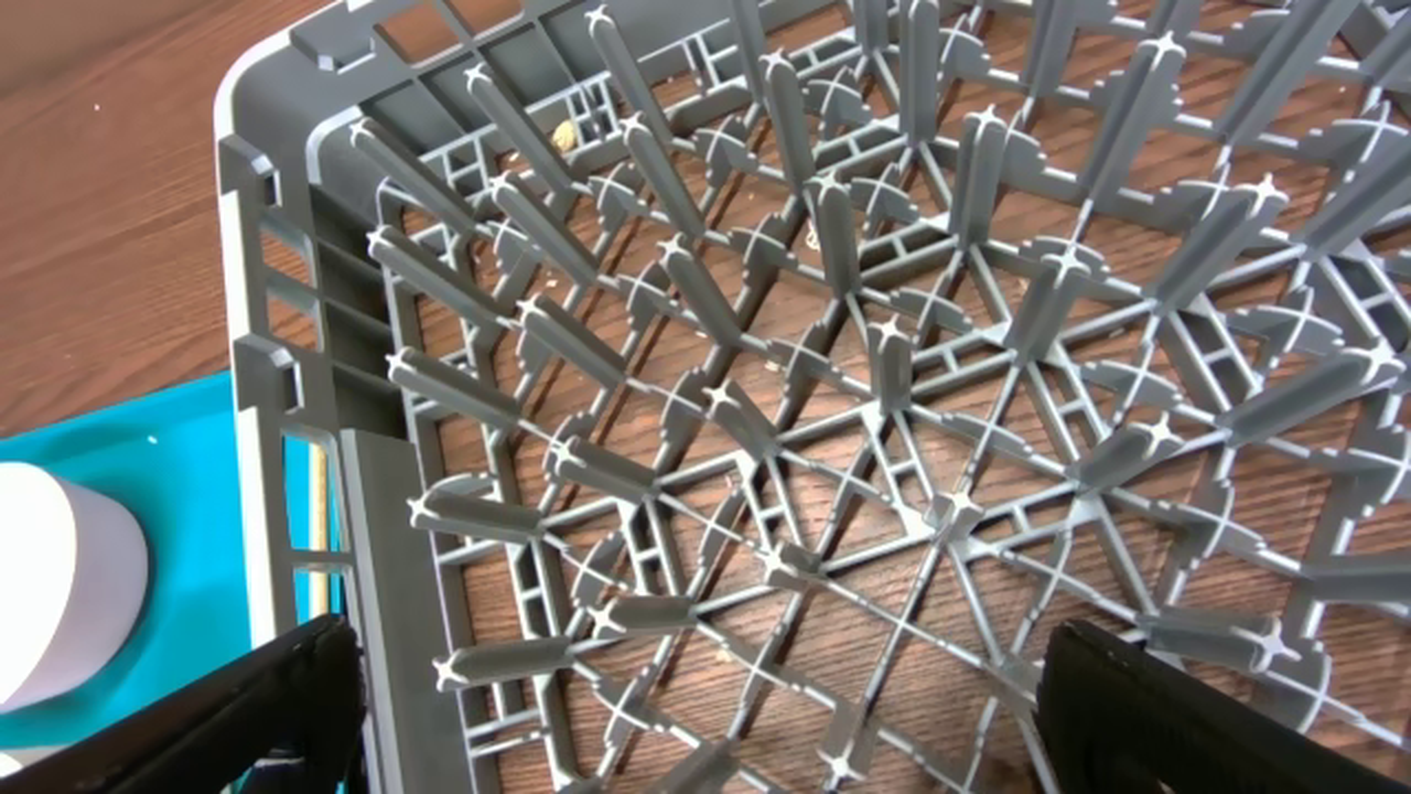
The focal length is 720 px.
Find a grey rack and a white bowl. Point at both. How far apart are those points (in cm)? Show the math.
Grey rack: at (378, 530), depth ≈ 28.2 cm
White bowl: at (62, 596), depth ≈ 31.2 cm
Offset across the image ≈ 15.7 cm
Depth offset = 31.2 - 28.2 = 3.0 cm
Straight-line distance = √(offset across the image² + depth offset²) = √(15.7² + 3.0²) = 16.0 cm
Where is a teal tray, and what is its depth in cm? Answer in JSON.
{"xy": [199, 442], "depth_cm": 38.2}
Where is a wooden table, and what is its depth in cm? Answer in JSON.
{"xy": [133, 133], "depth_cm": 47.3}
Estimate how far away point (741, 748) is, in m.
0.271
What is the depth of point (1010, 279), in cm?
29.0
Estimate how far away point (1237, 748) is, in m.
0.062
